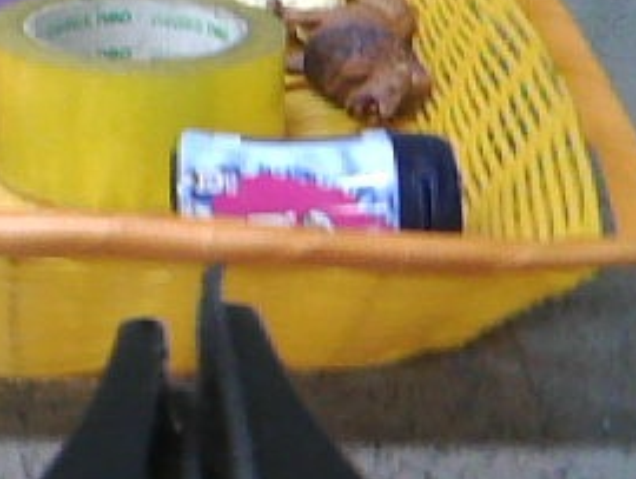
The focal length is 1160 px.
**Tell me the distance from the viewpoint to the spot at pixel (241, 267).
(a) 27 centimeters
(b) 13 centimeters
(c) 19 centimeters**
a

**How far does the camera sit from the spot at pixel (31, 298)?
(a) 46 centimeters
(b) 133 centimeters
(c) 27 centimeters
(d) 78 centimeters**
c

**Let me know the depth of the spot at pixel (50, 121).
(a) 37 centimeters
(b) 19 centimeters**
a

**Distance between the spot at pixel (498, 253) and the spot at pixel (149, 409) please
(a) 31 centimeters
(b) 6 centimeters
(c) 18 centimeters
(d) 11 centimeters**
c

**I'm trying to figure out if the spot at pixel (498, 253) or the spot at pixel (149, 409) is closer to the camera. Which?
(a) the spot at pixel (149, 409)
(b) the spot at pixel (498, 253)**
a

